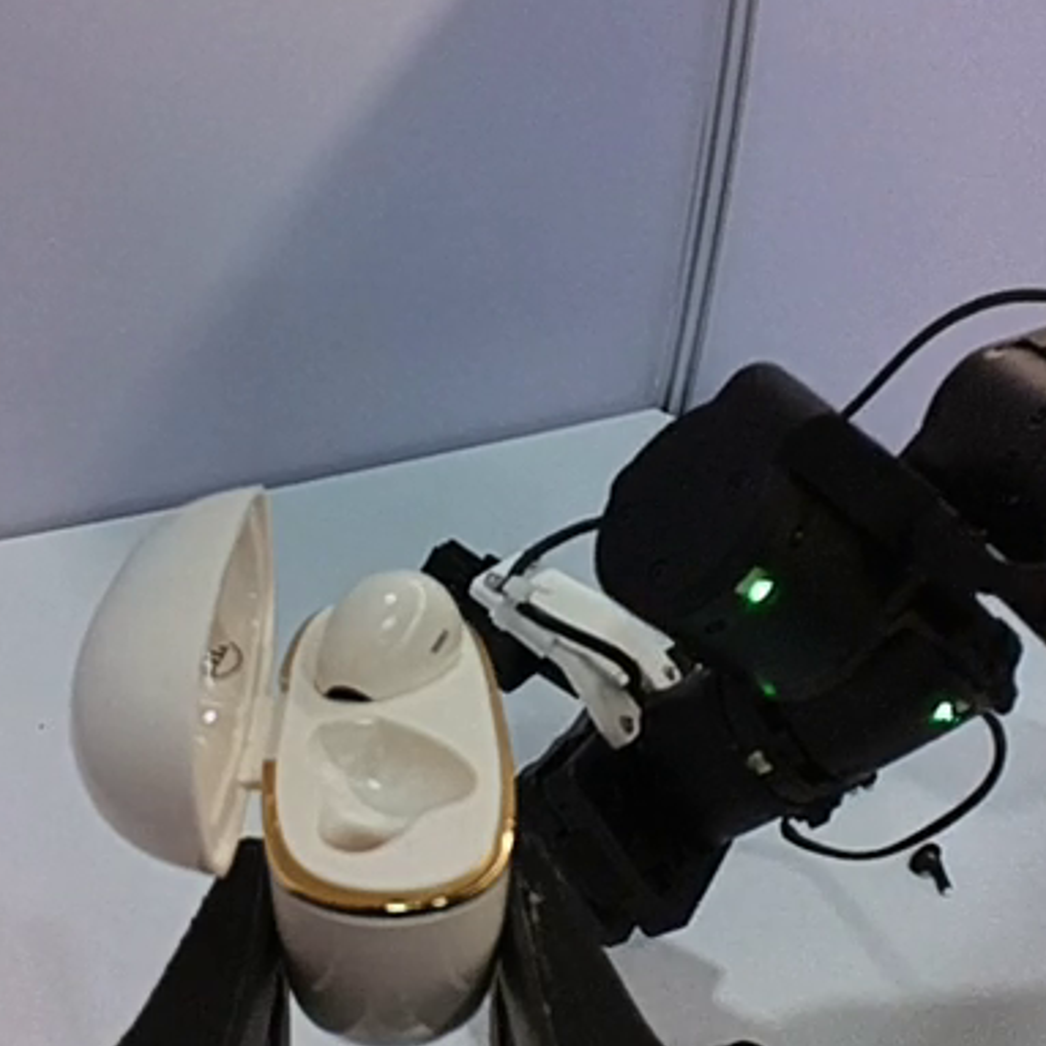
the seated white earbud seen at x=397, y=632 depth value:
9.2 cm.
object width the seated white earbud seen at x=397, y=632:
1.5 cm.
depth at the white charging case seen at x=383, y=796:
7.9 cm.
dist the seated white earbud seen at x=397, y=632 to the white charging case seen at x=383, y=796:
1.8 cm.
